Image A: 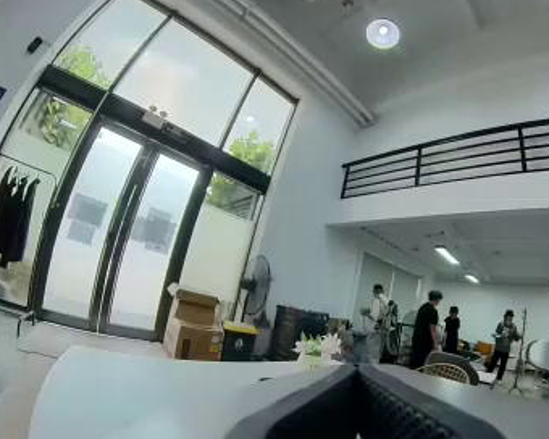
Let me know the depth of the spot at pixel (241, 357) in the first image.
2.54 m.
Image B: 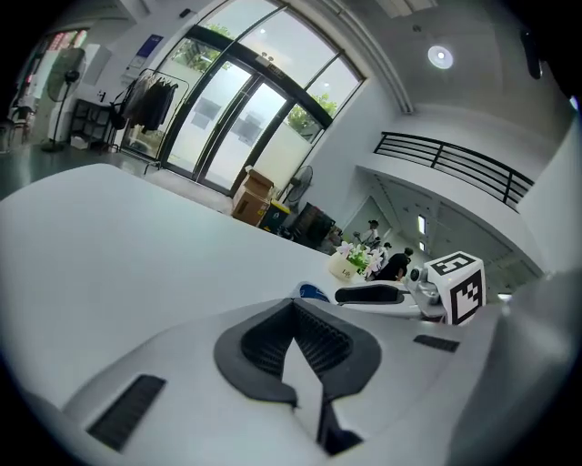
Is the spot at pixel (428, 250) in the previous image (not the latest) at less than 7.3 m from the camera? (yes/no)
Yes.
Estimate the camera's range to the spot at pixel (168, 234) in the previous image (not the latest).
3.20 m.
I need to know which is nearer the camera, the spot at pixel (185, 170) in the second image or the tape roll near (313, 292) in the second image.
The tape roll near (313, 292) in the second image.
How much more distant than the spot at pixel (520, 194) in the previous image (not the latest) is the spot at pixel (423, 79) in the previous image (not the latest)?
1.92 m.
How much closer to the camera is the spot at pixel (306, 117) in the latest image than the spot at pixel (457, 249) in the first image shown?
1.45 m.
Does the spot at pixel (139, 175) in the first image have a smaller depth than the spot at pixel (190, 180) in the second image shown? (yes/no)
No.
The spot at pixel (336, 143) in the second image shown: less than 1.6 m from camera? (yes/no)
No.
